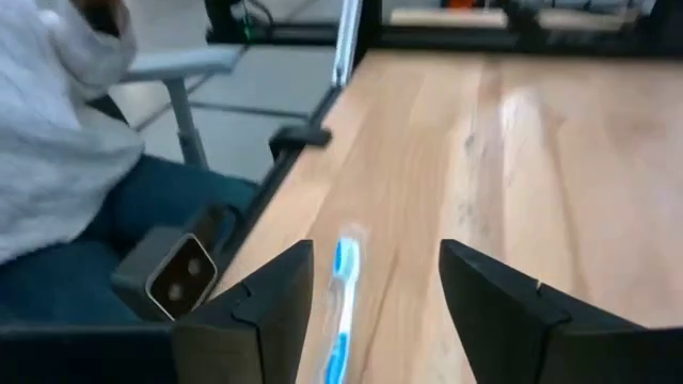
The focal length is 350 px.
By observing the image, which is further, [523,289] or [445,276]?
[445,276]

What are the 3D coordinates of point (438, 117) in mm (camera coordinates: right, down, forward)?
(101, -80, 366)

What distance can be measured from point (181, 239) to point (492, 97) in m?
0.350

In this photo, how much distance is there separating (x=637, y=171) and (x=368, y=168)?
0.736ft

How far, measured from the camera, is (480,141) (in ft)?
1.084

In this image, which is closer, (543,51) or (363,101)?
(363,101)

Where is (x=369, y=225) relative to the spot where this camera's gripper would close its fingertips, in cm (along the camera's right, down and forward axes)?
(1.0, 0.6, 15.5)

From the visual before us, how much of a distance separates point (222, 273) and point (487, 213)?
20.0 centimetres

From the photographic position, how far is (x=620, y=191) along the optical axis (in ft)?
0.883

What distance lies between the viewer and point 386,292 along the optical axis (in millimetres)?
222

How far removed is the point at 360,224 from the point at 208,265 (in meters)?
0.111

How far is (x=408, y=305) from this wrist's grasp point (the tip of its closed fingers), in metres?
0.120

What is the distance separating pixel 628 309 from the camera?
201 millimetres

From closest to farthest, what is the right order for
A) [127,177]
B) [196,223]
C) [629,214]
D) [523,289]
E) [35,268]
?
[523,289]
[196,223]
[629,214]
[35,268]
[127,177]

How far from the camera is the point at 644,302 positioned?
20.3 cm

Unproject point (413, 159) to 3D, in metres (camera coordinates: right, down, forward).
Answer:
(0.065, -0.031, 0.318)

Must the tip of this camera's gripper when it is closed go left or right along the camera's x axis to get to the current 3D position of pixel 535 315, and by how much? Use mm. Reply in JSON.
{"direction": "right", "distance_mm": 24}

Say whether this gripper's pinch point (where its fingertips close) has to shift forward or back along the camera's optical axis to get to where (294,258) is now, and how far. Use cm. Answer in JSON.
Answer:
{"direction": "back", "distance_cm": 2.0}

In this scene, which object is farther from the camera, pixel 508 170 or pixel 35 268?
pixel 35 268

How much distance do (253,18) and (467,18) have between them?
33.9 cm

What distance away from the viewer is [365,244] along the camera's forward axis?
0.823ft

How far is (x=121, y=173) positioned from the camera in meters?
0.396

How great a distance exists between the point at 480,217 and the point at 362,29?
1.121 feet

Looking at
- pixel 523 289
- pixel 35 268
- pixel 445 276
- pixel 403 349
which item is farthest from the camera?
pixel 35 268

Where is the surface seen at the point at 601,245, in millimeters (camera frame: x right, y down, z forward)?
(177, 36, 234)

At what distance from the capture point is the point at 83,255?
1.153ft

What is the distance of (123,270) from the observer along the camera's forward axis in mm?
188
